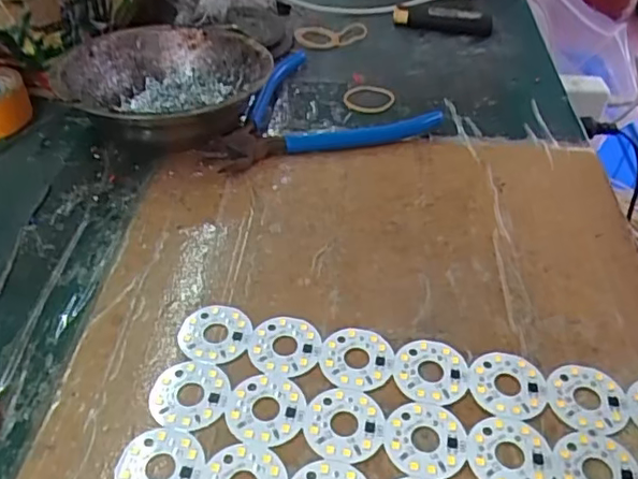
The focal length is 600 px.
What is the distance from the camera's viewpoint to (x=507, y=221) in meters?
0.319

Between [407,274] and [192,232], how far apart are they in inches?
4.35

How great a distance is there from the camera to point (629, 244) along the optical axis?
0.307 meters

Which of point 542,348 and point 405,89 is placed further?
point 405,89

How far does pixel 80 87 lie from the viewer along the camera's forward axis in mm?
373

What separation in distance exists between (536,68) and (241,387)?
342 mm

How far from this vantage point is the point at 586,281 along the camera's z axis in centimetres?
28.6

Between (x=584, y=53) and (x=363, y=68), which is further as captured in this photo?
(x=584, y=53)

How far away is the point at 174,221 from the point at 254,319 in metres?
0.080

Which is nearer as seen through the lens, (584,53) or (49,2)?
(49,2)

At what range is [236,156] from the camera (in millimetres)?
350

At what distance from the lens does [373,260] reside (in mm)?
296

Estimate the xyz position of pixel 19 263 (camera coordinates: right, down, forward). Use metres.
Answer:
(-0.146, 0.012, 0.294)

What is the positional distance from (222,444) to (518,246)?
0.174m

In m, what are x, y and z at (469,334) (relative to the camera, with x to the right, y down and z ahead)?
(0.066, 0.042, 0.263)

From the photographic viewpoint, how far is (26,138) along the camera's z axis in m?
0.376

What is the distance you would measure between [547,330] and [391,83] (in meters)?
0.223

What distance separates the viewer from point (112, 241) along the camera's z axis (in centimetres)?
30.9

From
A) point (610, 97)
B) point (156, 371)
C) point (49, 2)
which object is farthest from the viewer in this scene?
point (610, 97)

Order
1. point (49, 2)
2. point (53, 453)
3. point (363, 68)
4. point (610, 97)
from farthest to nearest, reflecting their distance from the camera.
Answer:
point (610, 97) → point (363, 68) → point (49, 2) → point (53, 453)

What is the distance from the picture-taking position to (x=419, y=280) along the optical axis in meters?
0.287

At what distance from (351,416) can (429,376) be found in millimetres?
37

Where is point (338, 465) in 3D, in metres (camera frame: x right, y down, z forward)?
(0.007, 0.081, 0.216)
